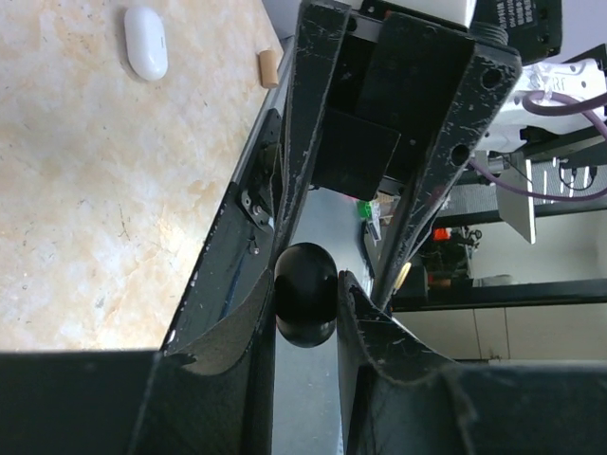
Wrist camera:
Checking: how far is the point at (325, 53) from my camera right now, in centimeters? 17.5
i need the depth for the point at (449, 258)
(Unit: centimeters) 570.3
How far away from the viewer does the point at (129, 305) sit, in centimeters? 34.4
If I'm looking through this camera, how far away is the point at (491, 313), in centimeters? 458.7
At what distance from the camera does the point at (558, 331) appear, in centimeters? 437.1
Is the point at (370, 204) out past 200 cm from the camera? No
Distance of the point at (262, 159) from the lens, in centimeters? 56.4
